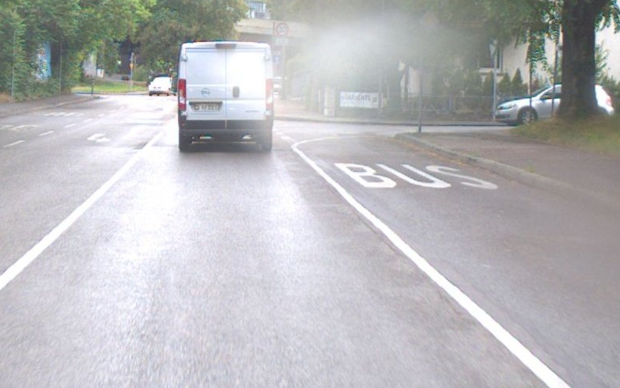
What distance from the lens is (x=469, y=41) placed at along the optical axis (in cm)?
3438

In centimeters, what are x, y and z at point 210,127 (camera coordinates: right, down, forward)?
(-204, -131, 2614)

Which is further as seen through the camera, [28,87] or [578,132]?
[28,87]

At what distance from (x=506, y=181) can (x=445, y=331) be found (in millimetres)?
12236

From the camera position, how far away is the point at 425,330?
8.14 metres

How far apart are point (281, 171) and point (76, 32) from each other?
5372 cm

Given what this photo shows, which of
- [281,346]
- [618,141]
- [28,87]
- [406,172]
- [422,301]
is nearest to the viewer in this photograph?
[281,346]

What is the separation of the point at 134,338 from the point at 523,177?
13.3 meters

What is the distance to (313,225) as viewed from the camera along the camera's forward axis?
13841 mm

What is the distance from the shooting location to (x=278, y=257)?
11.1 metres

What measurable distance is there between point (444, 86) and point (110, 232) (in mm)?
37542

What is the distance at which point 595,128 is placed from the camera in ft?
104

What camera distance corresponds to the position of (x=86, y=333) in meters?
7.83

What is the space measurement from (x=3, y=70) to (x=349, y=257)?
50.6m

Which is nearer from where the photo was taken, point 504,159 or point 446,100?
point 504,159

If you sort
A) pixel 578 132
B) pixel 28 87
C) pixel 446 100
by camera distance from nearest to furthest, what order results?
pixel 578 132, pixel 446 100, pixel 28 87

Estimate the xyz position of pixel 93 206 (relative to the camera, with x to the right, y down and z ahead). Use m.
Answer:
(-2.62, 0.14, 15.42)

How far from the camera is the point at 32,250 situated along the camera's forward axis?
441 inches

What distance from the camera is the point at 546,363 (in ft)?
23.9

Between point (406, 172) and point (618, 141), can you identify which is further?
point (618, 141)

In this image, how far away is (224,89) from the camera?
85.4 feet

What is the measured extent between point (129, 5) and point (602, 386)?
70972mm

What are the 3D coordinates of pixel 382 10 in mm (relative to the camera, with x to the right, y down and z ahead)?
(2812, -6800, 49613)
